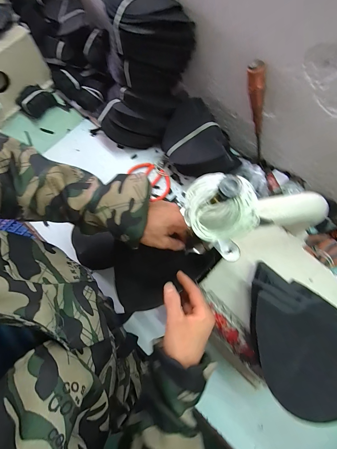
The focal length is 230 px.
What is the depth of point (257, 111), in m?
0.488
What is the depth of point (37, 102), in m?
0.663
